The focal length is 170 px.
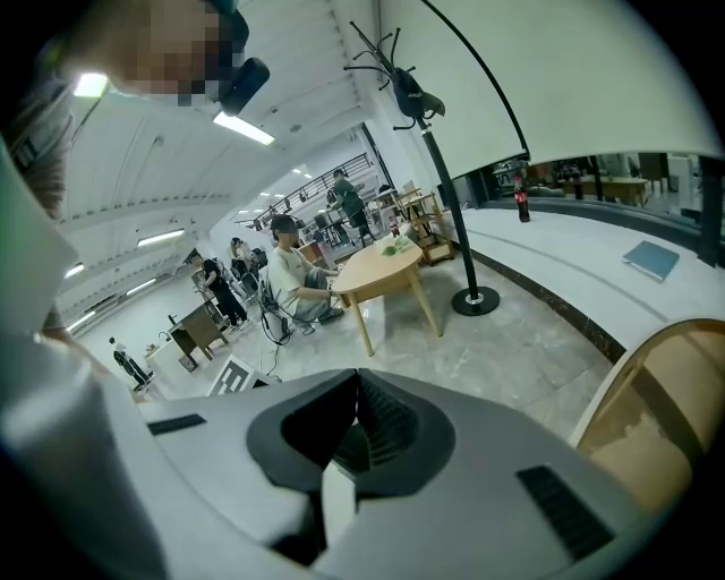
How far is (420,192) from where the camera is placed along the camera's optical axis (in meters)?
2.228

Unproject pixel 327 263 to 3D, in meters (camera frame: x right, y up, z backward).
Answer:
(-0.725, 0.589, -3.904)

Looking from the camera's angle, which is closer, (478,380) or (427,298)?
(478,380)

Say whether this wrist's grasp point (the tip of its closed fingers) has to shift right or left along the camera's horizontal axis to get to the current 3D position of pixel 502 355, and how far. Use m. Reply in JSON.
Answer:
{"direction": "right", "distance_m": 0.621}

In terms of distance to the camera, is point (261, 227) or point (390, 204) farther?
point (261, 227)

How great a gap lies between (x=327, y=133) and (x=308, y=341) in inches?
159.99

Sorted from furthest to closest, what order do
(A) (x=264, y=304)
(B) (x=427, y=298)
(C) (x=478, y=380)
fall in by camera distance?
(A) (x=264, y=304)
(B) (x=427, y=298)
(C) (x=478, y=380)

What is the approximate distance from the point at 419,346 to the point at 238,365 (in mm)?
878

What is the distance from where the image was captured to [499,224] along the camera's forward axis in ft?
2.908

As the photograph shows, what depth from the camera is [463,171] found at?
121.8 cm

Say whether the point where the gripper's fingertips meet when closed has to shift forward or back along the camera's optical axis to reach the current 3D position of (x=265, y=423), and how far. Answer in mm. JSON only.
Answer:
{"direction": "back", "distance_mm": 58}

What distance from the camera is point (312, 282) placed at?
5.046 feet

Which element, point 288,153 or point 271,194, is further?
point 271,194

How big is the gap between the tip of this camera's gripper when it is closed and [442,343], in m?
0.857

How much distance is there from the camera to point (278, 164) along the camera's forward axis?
10.792ft

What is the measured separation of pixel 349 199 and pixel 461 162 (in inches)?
89.76

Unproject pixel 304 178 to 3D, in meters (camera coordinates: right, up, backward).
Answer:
(-1.434, 2.882, -3.903)

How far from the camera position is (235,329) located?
3.052 metres

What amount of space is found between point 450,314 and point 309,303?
43.28 inches

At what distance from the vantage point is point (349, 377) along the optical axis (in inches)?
3.67

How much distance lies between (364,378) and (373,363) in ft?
2.932

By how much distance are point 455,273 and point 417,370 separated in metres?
0.991

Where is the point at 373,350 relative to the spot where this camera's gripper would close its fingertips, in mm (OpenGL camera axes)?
(92, -322, -890)

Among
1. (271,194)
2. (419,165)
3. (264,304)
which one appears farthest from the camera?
(271,194)

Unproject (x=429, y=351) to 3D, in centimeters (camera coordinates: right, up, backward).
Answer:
(35.8, -32.0, -80.1)

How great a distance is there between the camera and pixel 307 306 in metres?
1.456

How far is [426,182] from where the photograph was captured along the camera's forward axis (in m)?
2.135
